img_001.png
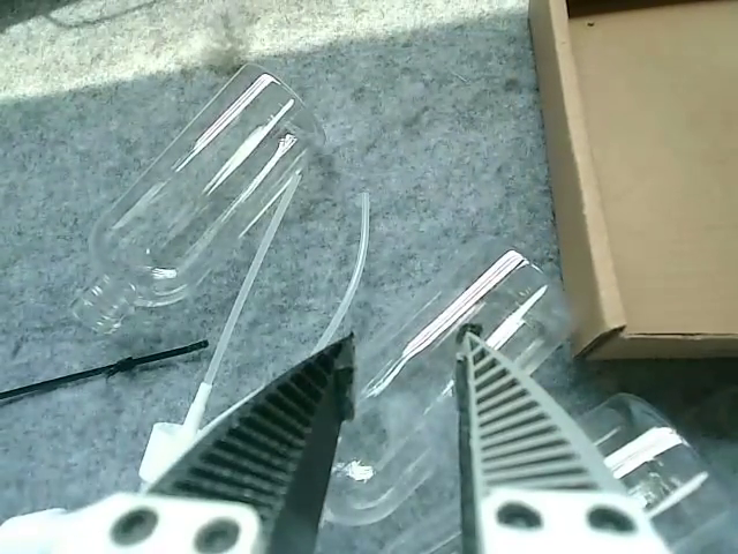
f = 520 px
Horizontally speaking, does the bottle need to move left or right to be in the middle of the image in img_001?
right
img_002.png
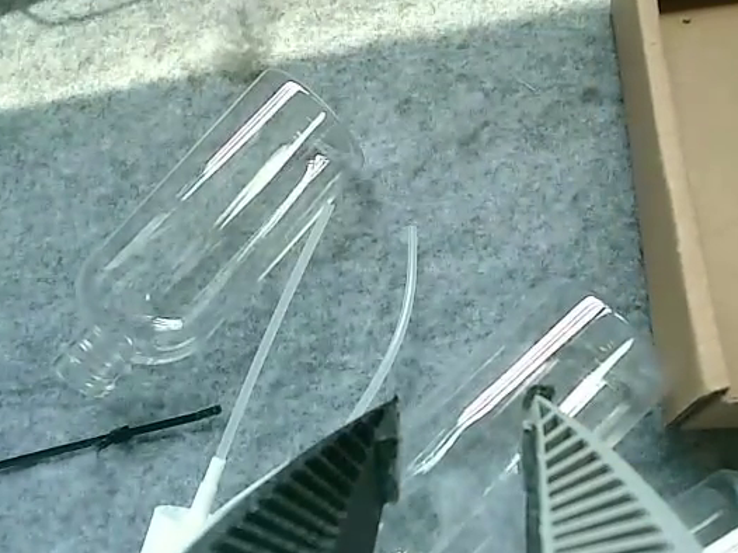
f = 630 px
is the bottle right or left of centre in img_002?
left
